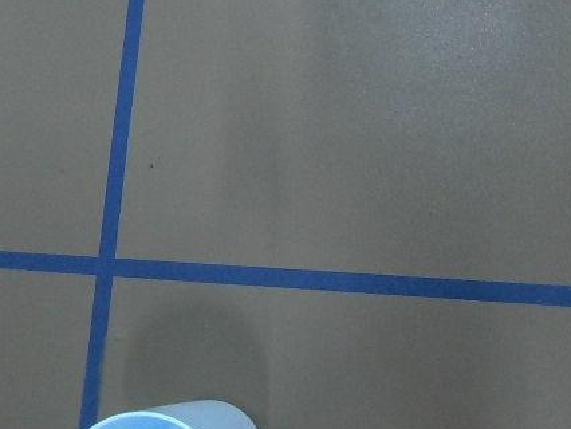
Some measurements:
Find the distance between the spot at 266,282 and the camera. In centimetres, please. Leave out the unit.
32.9
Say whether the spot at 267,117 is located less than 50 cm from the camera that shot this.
Yes
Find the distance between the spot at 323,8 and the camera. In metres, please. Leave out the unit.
0.340
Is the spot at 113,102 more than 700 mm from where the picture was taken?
No
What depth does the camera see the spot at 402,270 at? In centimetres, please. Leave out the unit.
31.5
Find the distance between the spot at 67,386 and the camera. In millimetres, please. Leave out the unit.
347
